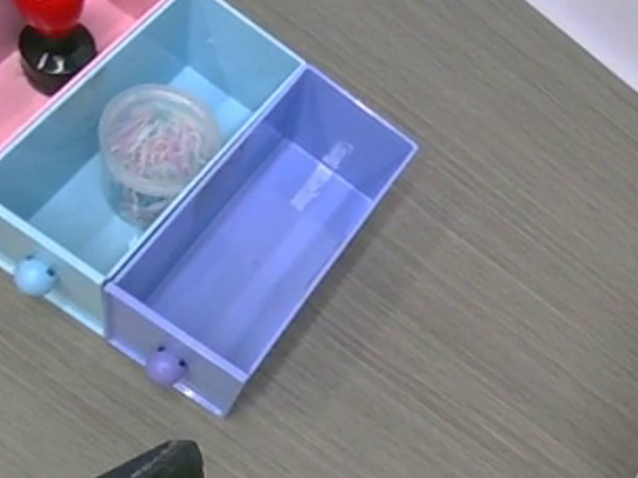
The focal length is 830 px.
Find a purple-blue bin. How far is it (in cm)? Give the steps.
Location: (217, 283)
Edges: (150, 373), (350, 96)
Span in the image = √((350 − 150)² + (373 − 96)²) = 342 px
Real span ≈ 18.1 cm
Distance = focal length × real span ÷ span in the image = 830 × 18.1 ÷ 342 = 43.9 cm
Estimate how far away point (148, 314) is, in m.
0.36
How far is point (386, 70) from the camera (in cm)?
54.2
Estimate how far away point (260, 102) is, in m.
0.48
